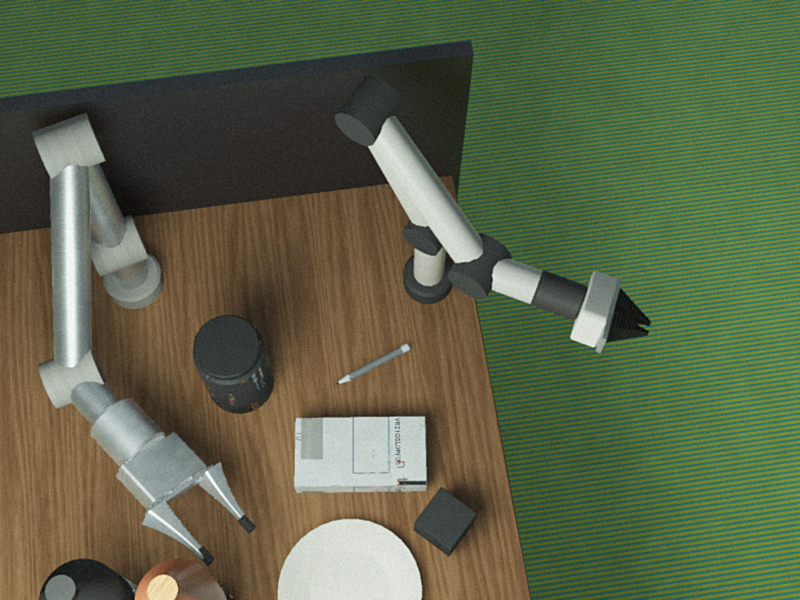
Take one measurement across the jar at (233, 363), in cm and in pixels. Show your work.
Physical size ≈ 8.6 cm
Endpoints: (202, 379), (265, 348)
Size in pixels = √((265 − 202)² + (379 − 348)²) = 70 px
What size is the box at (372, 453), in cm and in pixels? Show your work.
Physical size ≈ 16.7 cm
Endpoints: (295, 455), (425, 453)
Size in pixels = √((425 − 295)² + (455 − 453)²) = 130 px
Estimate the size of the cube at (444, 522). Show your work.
Physical size ≈ 6.2 cm
Endpoints: (430, 541), (460, 501)
Size in pixels = √((460 − 430)² + (541 − 501)²) = 50 px
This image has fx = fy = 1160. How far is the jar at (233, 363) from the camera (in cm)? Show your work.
Distance from the camera = focal length × physical size / size in pixels = 1160 × 8.6 / 70 = 142.5 cm
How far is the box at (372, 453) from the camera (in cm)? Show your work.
Distance from the camera = focal length × physical size / size in pixels = 1160 × 16.7 / 130 = 149.0 cm
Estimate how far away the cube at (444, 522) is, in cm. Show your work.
Distance from the camera = focal length × physical size / size in pixels = 1160 × 6.2 / 50 = 143.8 cm
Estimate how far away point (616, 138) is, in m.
2.418
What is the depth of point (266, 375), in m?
1.491
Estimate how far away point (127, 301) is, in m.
1.579
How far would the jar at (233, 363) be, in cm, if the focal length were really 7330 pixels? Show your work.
Distance from the camera = focal length × physical size / size in pixels = 7330 × 8.6 / 70 = 900.5 cm
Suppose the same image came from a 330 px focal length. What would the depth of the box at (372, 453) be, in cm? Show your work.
Distance from the camera = focal length × physical size / size in pixels = 330 × 16.7 / 130 = 42.4 cm
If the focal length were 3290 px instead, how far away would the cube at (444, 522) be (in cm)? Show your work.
Distance from the camera = focal length × physical size / size in pixels = 3290 × 6.2 / 50 = 408.0 cm
